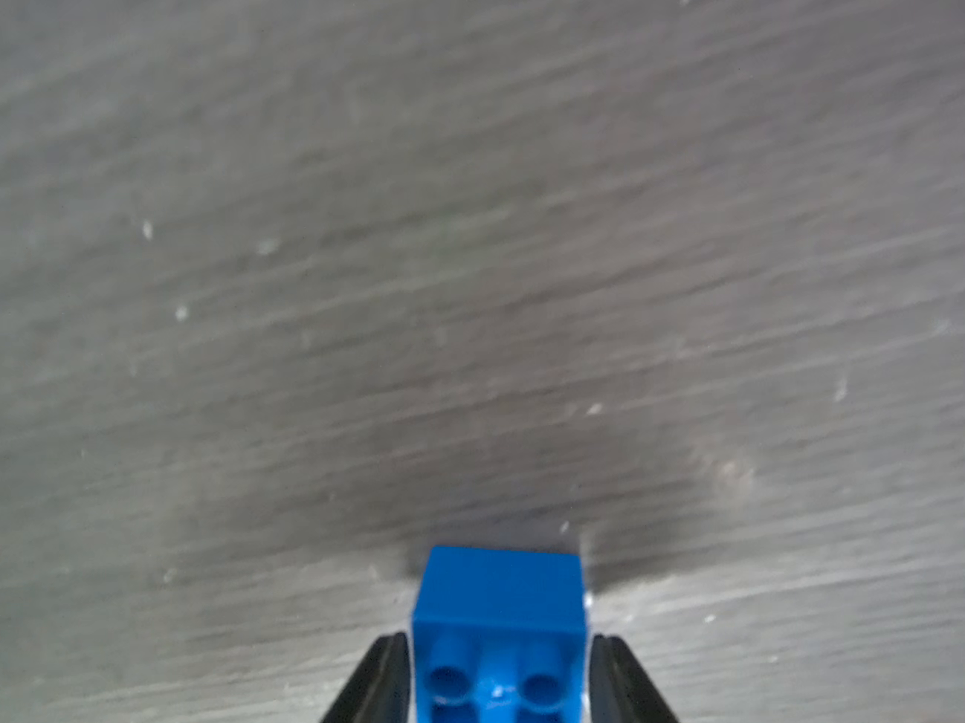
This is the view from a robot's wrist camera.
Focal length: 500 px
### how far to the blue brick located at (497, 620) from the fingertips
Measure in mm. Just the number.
13

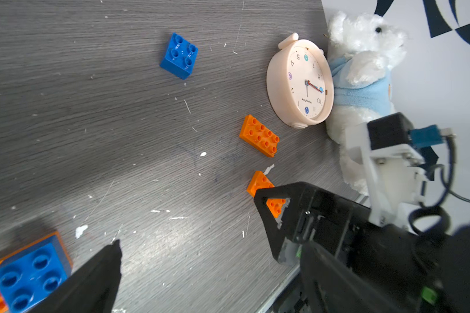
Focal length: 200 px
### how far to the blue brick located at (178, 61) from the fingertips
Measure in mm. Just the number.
179

